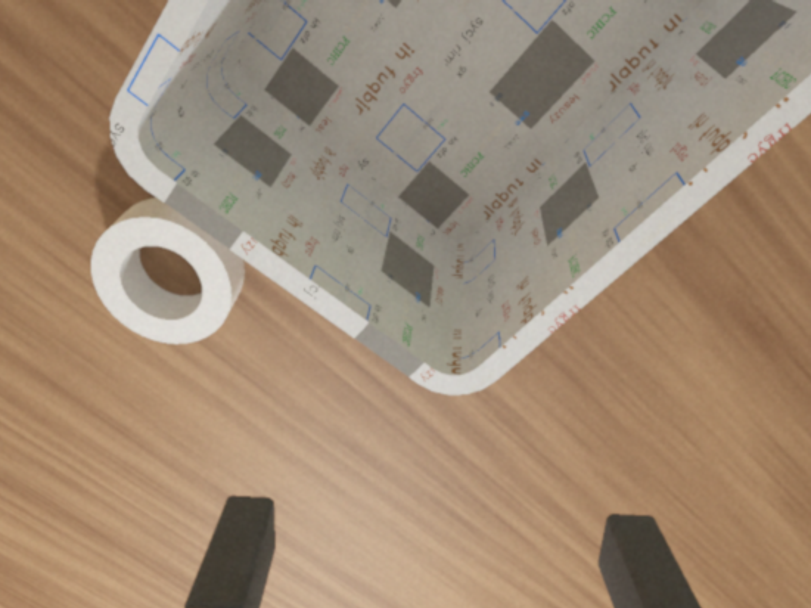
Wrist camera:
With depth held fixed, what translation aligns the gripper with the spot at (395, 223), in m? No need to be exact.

left by 0.01, up by 0.03

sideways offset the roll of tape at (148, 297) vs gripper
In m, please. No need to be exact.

left by 0.11

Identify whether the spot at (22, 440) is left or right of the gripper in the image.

left

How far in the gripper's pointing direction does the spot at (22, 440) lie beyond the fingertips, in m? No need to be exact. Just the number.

0.19

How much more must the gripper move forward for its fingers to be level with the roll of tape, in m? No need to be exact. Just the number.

0.15

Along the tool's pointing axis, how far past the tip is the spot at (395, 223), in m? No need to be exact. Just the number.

0.12

